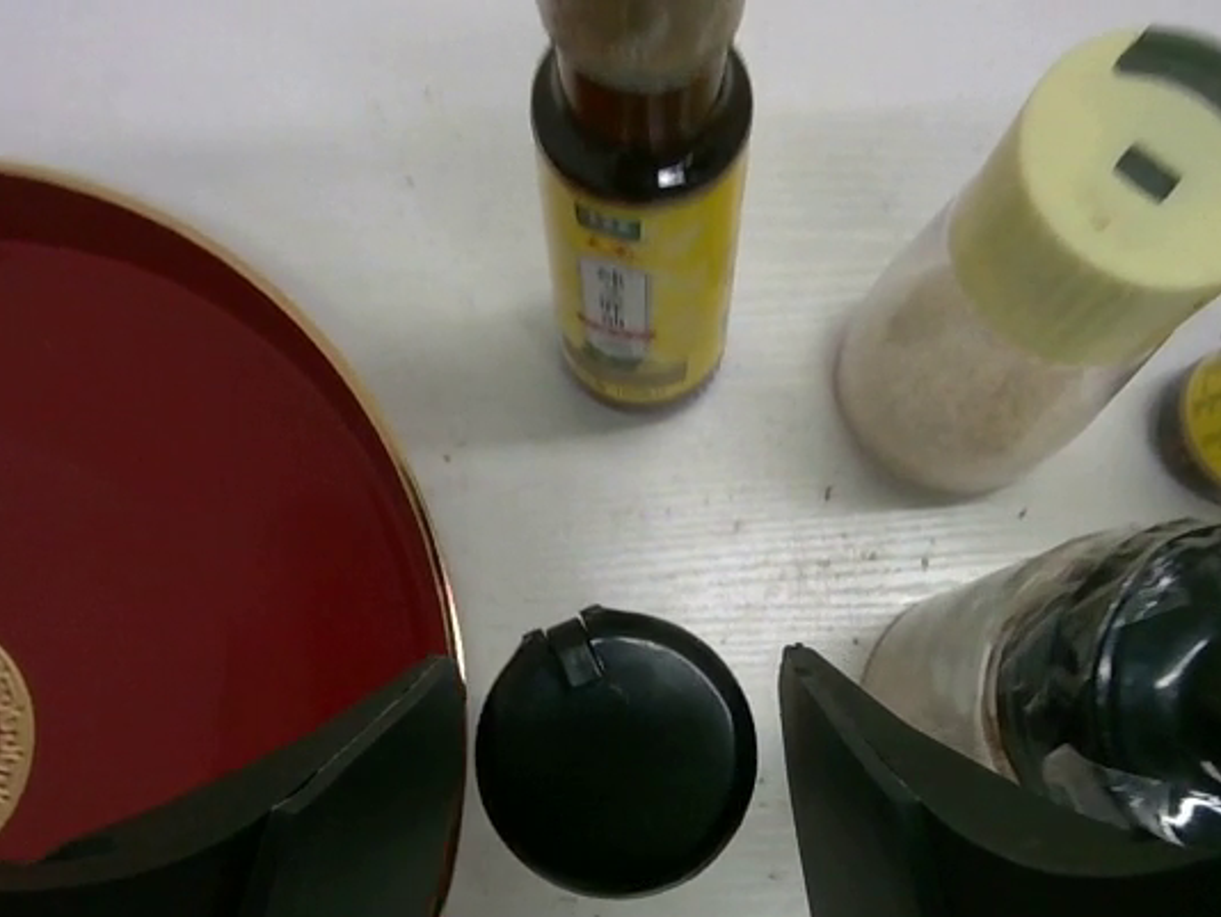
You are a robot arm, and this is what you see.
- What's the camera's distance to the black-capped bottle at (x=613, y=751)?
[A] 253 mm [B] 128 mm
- [B]
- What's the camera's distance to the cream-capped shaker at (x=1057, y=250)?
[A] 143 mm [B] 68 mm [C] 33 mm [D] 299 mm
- [A]
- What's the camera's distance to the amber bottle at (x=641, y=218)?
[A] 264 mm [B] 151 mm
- [B]
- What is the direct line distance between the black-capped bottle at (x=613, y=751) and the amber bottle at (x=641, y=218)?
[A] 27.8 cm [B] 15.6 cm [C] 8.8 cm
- [C]
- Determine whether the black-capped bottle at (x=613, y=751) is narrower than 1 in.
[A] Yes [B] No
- [B]
